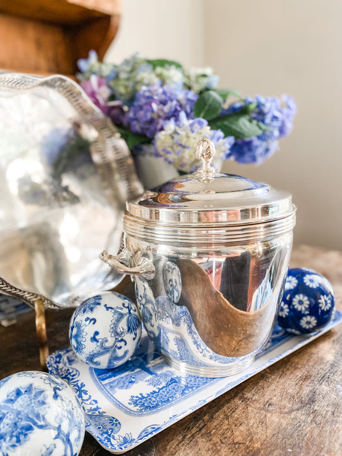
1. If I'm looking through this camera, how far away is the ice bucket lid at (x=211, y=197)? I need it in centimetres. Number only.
55.6
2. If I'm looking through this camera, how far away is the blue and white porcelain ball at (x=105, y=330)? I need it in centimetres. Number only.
59.8
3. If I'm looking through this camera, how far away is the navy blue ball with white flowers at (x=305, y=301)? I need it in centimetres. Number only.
65.9
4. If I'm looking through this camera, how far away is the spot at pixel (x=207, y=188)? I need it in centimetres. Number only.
57.4
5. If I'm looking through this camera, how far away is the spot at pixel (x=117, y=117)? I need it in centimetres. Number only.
92.0
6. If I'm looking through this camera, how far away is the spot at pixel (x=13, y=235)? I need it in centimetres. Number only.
80.9
